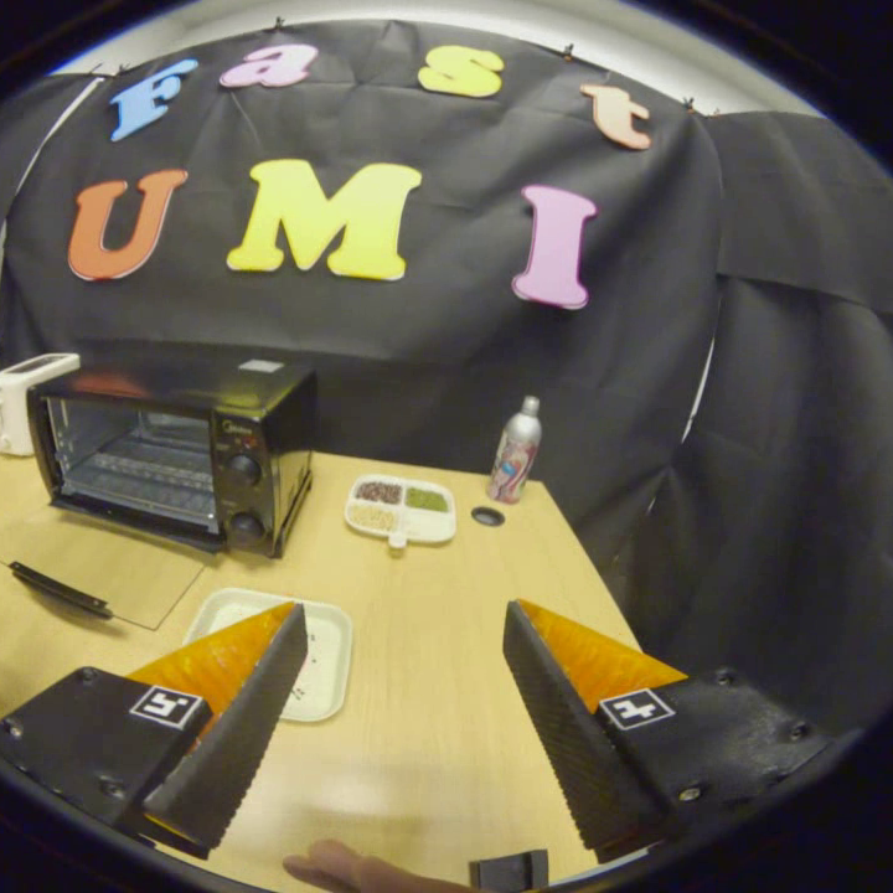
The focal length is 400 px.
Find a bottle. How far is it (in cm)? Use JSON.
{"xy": [525, 432], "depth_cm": 60.6}
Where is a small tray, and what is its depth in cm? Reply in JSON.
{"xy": [397, 522], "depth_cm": 54.5}
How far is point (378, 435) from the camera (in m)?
0.822
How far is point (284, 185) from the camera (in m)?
0.588
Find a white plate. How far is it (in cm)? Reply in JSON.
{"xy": [315, 702], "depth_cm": 26.9}
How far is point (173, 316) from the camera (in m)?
0.683
